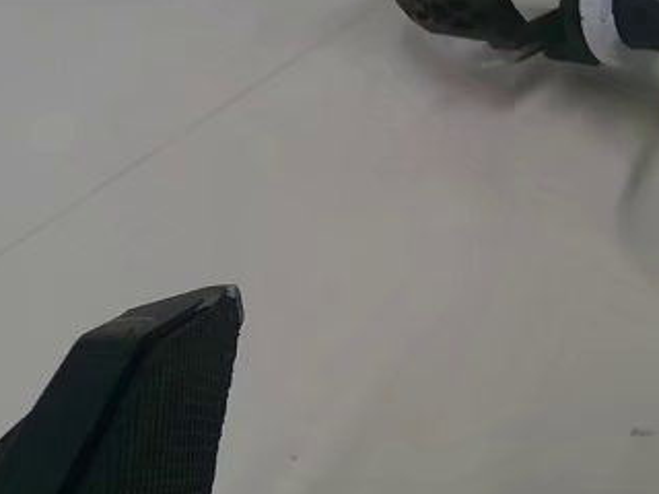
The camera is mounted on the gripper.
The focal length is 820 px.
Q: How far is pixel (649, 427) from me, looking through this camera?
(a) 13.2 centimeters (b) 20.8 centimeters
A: (b) 20.8 centimeters
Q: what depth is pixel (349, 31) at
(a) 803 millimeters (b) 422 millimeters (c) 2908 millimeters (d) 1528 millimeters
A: (b) 422 millimeters
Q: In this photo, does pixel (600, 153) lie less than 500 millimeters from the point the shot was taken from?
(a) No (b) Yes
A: (b) Yes
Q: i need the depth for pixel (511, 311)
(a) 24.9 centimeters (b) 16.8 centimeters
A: (a) 24.9 centimeters
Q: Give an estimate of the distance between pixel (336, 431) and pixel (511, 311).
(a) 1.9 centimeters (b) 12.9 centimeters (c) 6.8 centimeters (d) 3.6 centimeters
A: (c) 6.8 centimeters
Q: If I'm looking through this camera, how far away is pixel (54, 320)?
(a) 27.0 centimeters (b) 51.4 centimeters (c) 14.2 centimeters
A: (a) 27.0 centimeters
